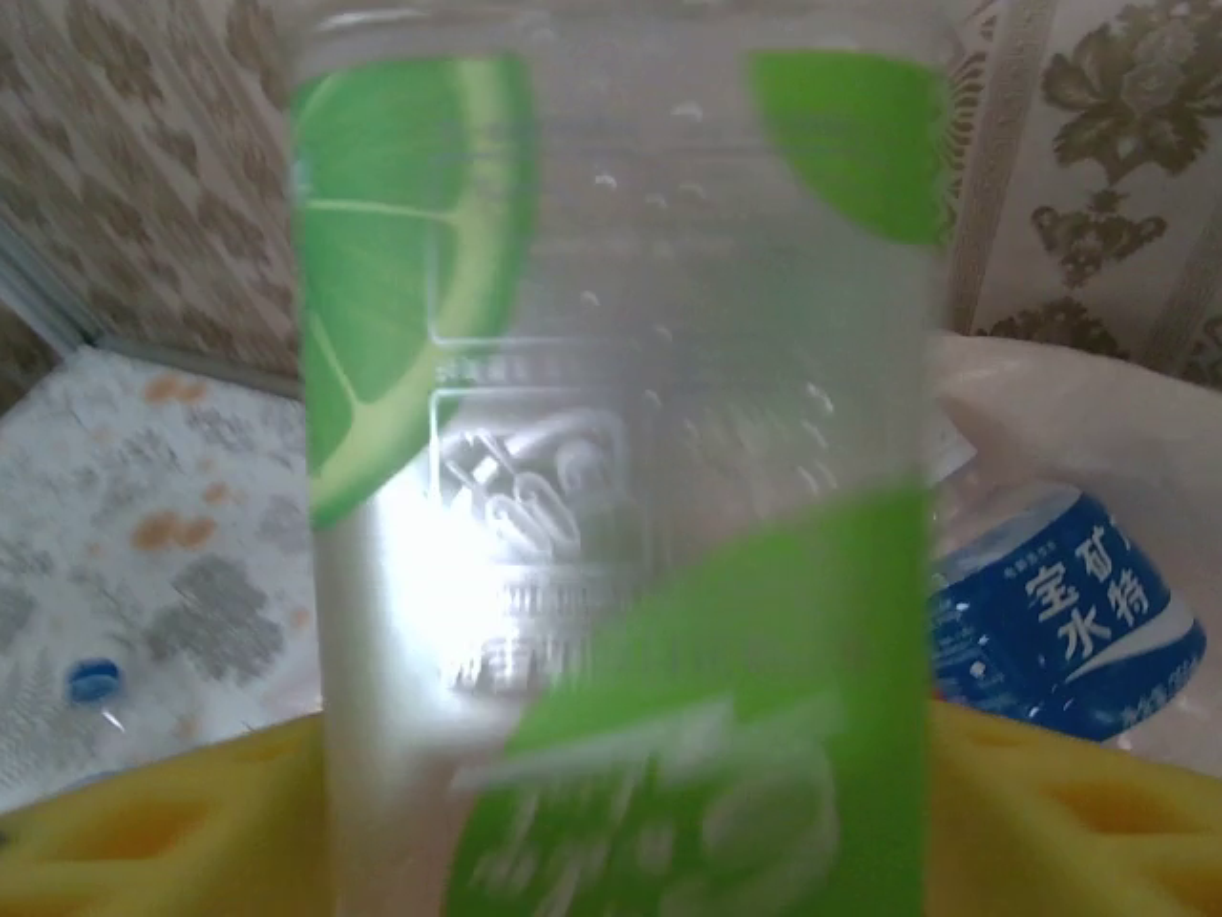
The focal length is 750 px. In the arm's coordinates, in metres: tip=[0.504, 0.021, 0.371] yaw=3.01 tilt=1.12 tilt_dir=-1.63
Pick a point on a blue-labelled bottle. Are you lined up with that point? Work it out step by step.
Blue-labelled bottle: at (1058, 612)
Spot straight below the gripper: (626, 742)
Gap right in the image ≈ 0.091 m
Gap up in the image ≈ 0.048 m
Image right, in the arm's axes = (cos(yaw), sin(yaw)) = (cos(3.01), sin(3.01)) = (-0.991, 0.131)
Image up, in the arm's axes = (-sin(yaw), cos(yaw)) = (-0.131, -0.991)
Move = gap right * image right + gap up * image up = 0.091 * (-0.991, 0.131) + 0.048 * (-0.131, -0.991) = (-0.096, -0.036) m
Target = tip + move = (0.504, 0.021) + (-0.096, -0.036) = (0.408, -0.015) m
Length of the move = sqrt((-0.096)^2 + (-0.036)^2) = 0.103 m
Lined up (within 0.02 m)? 0.103 >= 0.02, so no
